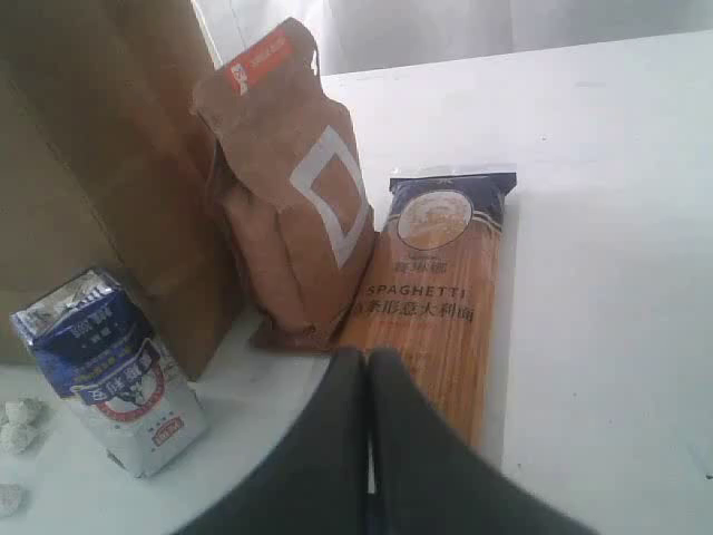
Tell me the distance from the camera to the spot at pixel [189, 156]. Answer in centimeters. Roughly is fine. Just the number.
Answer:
33
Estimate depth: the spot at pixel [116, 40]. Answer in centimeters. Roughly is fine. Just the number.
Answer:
27
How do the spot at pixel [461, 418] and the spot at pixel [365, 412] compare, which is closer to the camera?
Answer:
spot at pixel [365, 412]
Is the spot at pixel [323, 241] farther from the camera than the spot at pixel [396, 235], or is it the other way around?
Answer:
spot at pixel [396, 235]
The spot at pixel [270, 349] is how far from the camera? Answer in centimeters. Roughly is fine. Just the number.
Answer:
35
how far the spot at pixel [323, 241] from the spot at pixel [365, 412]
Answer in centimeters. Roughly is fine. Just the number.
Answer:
23
